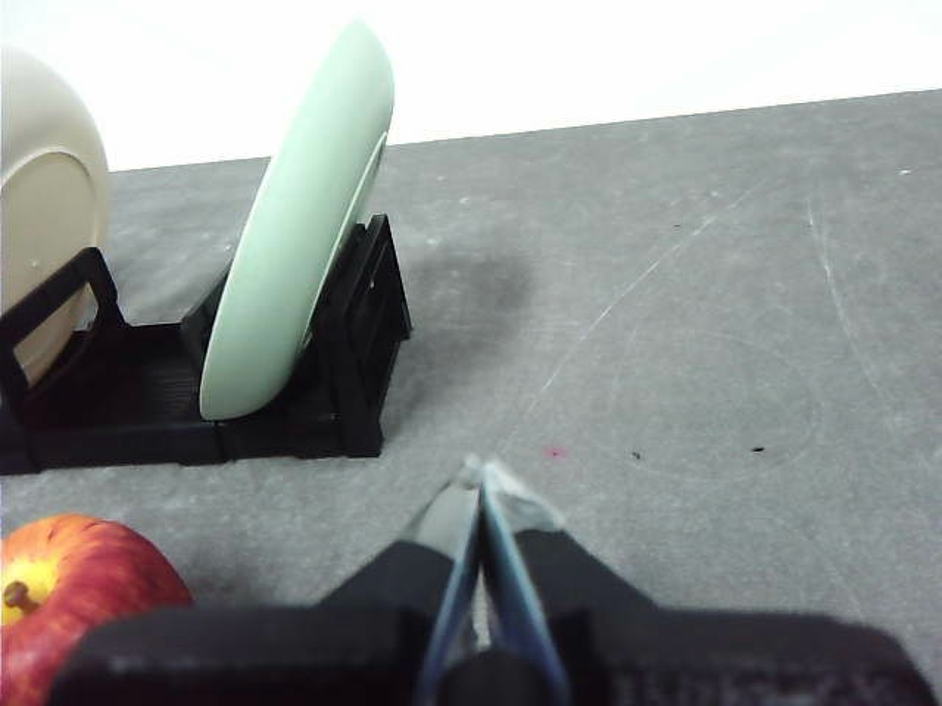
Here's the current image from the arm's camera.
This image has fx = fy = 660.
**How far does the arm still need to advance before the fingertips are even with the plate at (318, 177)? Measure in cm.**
It's 12.7 cm.

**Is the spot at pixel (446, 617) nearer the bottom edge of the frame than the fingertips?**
Yes.

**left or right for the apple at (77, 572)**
The answer is left.

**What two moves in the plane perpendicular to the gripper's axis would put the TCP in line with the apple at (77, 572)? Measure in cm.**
The gripper should go 11.8 cm to the left and 5.9 cm down.

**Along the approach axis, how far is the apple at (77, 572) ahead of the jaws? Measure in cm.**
About 4.3 cm along the axis.

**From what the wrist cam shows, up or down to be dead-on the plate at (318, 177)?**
Up.

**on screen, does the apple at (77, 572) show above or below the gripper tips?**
The apple at (77, 572) appears below the gripper tips in the picture.

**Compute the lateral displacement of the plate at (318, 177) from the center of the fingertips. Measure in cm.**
Just about 5.8 cm to the left.

